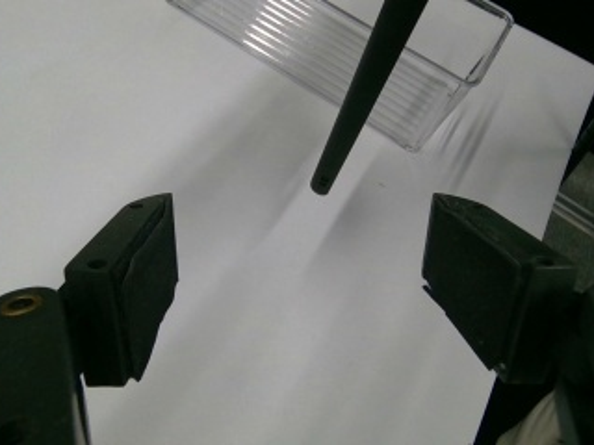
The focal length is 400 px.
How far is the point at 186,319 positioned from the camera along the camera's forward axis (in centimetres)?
22.1

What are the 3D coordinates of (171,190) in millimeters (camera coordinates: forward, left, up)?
(256, 81, 21)

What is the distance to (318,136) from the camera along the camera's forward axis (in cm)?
30.5

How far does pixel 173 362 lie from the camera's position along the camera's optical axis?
8.23 inches

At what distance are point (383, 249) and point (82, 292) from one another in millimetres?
224

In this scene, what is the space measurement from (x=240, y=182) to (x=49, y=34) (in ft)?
0.627

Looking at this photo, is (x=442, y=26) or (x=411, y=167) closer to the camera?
(x=411, y=167)

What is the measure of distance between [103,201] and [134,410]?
0.404ft

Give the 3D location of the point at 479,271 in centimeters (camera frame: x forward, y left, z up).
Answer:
(8.4, -3.7, -1.0)

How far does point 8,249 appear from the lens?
21.5 cm

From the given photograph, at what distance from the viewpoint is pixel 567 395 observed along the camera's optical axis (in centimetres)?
6.9

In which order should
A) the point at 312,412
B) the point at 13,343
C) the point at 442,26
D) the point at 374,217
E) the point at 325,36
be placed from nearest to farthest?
the point at 13,343 < the point at 312,412 < the point at 374,217 < the point at 325,36 < the point at 442,26

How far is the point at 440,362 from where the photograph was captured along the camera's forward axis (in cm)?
24.4

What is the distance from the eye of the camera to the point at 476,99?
36.6 cm

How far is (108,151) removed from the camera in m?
0.258

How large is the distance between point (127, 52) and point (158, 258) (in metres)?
0.273

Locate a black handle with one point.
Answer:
(359, 91)

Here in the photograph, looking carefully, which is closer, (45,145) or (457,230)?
(457,230)
